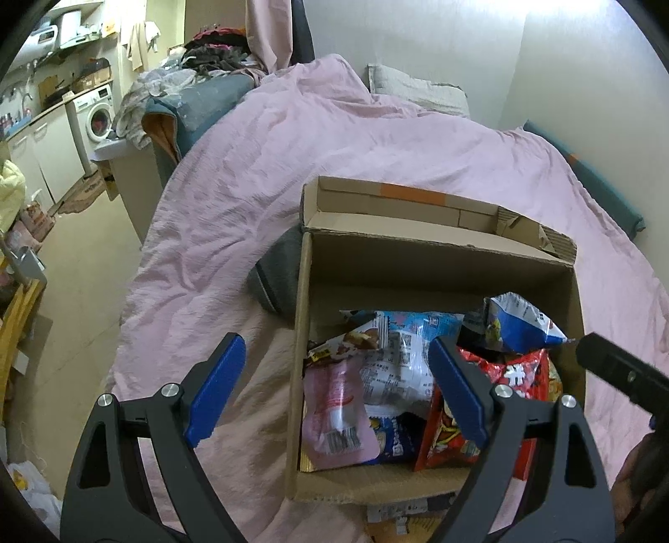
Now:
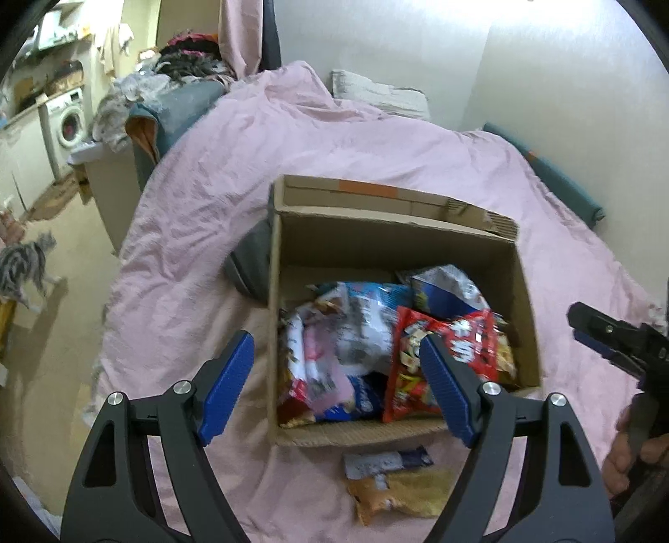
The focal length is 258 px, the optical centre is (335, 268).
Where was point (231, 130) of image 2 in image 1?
[260, 126]
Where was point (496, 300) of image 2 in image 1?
hidden
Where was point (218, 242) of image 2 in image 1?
[243, 250]
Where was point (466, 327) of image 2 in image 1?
[520, 373]
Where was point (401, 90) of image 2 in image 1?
[439, 86]
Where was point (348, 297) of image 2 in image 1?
[387, 330]
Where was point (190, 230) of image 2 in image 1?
[213, 236]
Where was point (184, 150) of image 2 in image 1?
[207, 147]
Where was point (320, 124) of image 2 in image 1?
[357, 119]
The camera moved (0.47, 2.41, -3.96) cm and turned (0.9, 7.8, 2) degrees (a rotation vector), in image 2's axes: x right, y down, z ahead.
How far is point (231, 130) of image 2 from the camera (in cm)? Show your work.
Same point in image 1: (260, 126)
Lens distortion: too large to triangulate
Depth by eye ~ 43.8 cm
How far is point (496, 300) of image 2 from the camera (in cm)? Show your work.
Same point in image 1: hidden, so can't triangulate
Depth by eye ~ 28.5 cm
